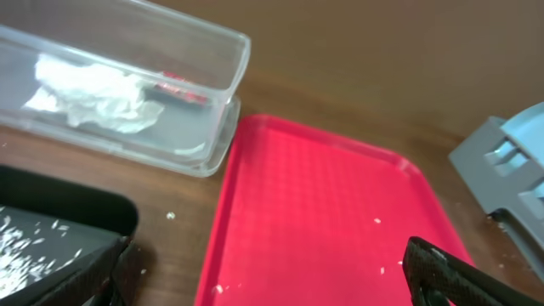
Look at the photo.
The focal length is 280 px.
**Which one's further back, pixel column 303, row 169 or pixel column 252, row 65? Return JSON.**
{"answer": "pixel column 252, row 65"}

**Distance of pixel column 105, row 149 from the lens? Report lengths in cm. Return JSON.**
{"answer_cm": 29.3}

**What is the distance between the camera and pixel column 404, row 111? Report lengths in cm. Return JSON.**
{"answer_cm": 61.0}

**What's the straight distance from pixel column 324, row 284 over to pixel column 303, row 169? Report lengths in cm. Return JSON.**
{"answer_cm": 15.6}

**Tell me the distance between the camera and pixel column 324, row 284. Report lengths in cm. Return JSON.**
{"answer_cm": 25.4}

**What distance is there between pixel column 297, row 205 and pixel column 252, row 65? Report lengths in cm. Return JSON.**
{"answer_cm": 36.2}

